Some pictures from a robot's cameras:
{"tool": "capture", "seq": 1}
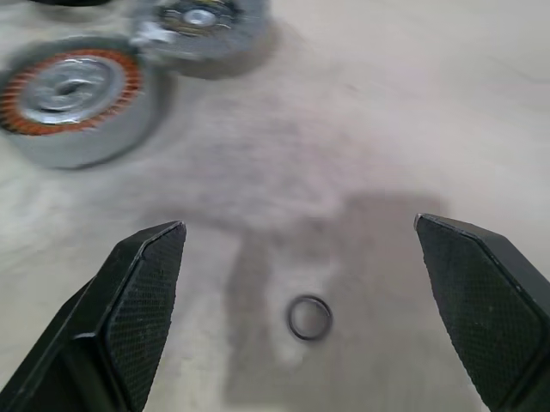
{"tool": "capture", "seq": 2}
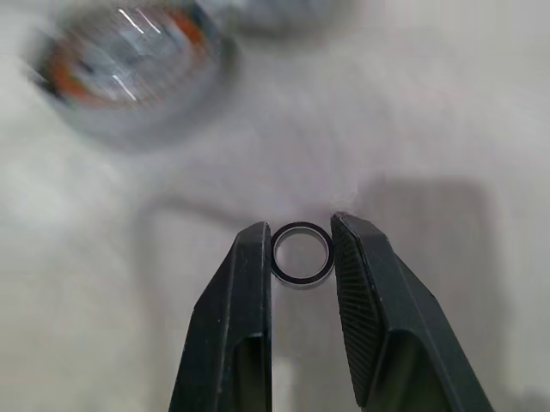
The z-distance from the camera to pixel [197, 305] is 69 millimetres.
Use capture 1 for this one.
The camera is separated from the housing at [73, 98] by 193 millimetres.
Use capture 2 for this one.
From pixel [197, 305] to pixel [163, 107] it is 123 millimetres.
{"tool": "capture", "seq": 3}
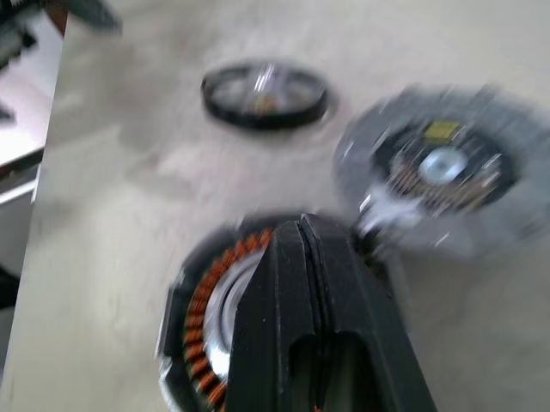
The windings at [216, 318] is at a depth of 136 millimetres.
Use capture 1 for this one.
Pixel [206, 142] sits 198 millimetres from the camera.
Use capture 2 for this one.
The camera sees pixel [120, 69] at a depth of 167 millimetres.
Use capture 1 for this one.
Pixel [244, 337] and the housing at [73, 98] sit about 165 millimetres from each other.
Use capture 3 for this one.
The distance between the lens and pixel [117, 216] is 220 millimetres.
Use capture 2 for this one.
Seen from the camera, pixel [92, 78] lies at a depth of 166 millimetres.
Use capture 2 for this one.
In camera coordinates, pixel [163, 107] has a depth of 164 millimetres.
